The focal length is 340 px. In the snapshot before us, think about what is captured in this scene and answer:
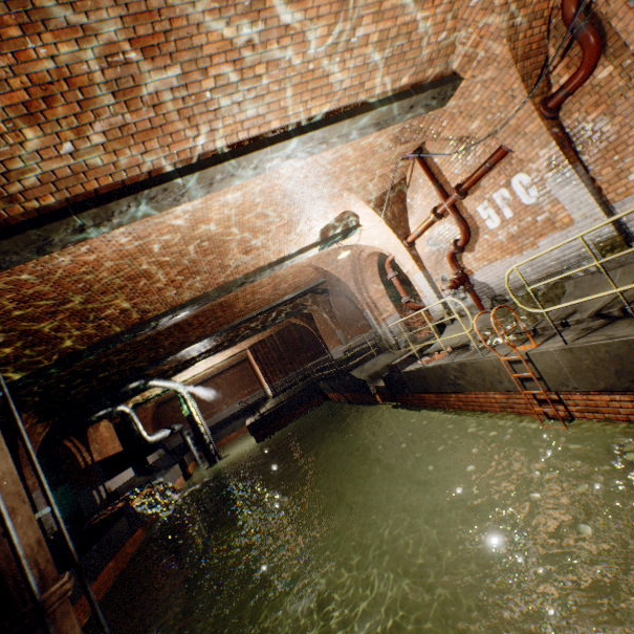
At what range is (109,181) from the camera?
3.79 m

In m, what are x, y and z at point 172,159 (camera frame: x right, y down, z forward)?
(-1.75, -1.90, 3.98)

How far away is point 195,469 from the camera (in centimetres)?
2338

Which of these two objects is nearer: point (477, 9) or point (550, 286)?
point (477, 9)

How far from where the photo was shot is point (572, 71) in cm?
505

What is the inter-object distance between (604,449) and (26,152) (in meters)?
8.03

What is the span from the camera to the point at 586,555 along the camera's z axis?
6518 mm

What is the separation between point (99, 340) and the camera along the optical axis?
8007 millimetres

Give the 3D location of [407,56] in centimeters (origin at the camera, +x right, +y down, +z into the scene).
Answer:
(125, -362, 459)

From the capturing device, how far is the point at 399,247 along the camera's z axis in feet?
34.1

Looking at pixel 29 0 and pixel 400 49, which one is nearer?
pixel 29 0

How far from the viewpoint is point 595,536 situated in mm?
6040

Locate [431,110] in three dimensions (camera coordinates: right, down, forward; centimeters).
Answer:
(198, -360, 579)

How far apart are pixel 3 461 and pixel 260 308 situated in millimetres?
9612

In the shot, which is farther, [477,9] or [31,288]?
[31,288]

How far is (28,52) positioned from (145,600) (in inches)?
552

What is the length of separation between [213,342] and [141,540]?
27.5 ft

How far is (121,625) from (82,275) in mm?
9666

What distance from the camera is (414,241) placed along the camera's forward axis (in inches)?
401

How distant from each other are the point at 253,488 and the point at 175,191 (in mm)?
27145

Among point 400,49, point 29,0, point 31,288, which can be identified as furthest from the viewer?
point 31,288

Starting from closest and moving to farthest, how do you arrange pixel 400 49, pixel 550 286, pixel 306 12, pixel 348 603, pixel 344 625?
pixel 306 12 < pixel 400 49 < pixel 550 286 < pixel 344 625 < pixel 348 603

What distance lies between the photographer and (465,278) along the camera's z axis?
889 centimetres
